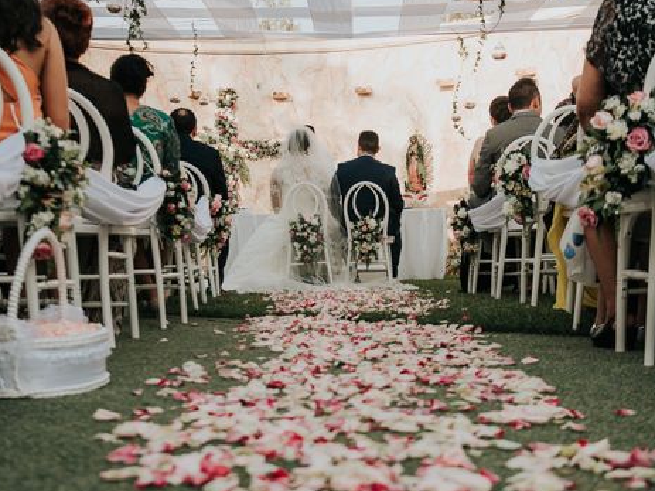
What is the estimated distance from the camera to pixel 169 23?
10.5 m

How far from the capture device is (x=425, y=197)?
10.1 m

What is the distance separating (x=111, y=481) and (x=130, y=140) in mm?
2289

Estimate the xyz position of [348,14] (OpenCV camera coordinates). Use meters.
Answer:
(0.29, -3.16, 10.26)

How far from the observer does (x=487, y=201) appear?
5000 mm

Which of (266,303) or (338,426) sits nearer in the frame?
(338,426)

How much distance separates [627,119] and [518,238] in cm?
311

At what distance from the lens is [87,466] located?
1.29 meters

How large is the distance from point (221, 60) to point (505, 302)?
890cm

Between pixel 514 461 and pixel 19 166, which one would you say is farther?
pixel 19 166

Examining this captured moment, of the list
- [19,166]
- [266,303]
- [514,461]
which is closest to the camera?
[514,461]

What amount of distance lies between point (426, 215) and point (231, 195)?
9.25 feet

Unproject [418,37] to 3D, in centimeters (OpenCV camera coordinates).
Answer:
(146, -334, 1204)

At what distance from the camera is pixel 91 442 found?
144cm

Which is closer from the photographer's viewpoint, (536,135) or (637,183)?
(637,183)

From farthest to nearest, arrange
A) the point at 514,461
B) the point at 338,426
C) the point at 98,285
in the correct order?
the point at 98,285, the point at 338,426, the point at 514,461

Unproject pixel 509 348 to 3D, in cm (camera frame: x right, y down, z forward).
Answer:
(64, 36, 265)

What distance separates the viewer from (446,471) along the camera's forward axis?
1.19 m

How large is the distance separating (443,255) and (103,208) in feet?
20.4

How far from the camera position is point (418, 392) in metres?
1.87

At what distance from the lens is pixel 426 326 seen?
3314 millimetres

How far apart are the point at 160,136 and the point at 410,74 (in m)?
8.79

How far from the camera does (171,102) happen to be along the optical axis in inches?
437
